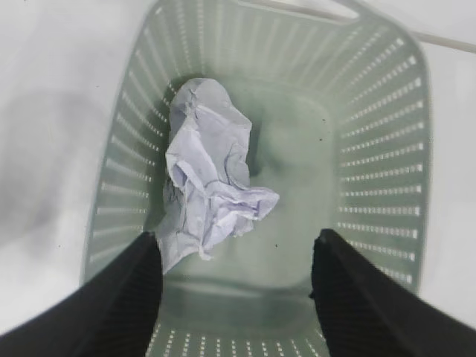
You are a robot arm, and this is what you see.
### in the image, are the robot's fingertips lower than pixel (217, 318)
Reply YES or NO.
NO.

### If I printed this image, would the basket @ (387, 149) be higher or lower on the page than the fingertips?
The basket @ (387, 149) is higher in the image.

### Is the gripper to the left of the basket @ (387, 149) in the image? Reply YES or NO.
YES.

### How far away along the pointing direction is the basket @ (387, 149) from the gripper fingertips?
9.5cm in the pointing direction.

